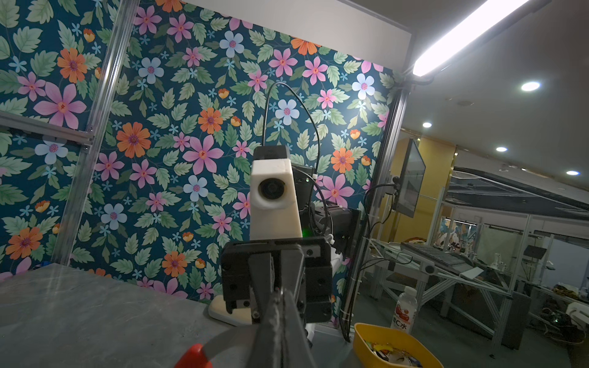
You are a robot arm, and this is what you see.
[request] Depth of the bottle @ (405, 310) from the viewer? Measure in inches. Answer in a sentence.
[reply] The range from the camera to the bottle @ (405, 310) is 29.9 inches.
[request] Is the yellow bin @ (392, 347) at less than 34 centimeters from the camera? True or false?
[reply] false
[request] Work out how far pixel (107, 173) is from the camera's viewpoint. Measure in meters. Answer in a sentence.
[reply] Pixel (107, 173) is at a depth of 0.729 meters.
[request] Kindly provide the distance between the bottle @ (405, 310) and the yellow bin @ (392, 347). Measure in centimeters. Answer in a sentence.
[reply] The vector from the bottle @ (405, 310) to the yellow bin @ (392, 347) has a length of 13.5 centimeters.
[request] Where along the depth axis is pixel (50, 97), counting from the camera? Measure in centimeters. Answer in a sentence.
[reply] The distance between the lens and pixel (50, 97) is 56.6 centimeters.
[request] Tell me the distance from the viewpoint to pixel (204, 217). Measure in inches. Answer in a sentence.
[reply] In camera coordinates, pixel (204, 217) has a depth of 29.6 inches.
